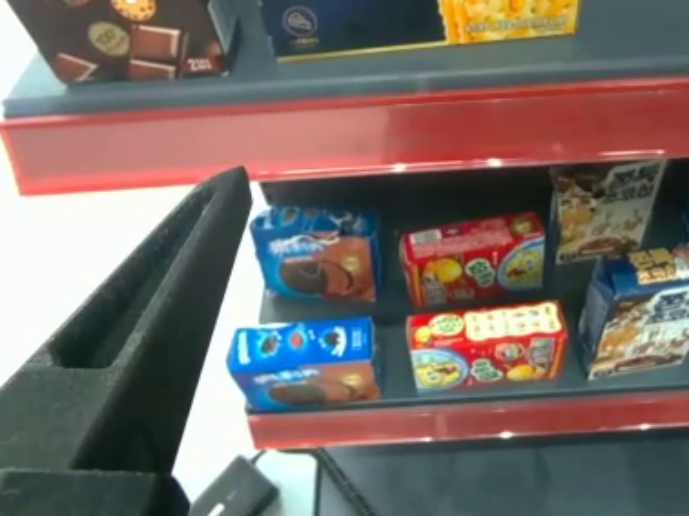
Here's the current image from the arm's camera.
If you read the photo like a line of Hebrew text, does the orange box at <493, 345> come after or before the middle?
before
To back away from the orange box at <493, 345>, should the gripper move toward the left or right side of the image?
left
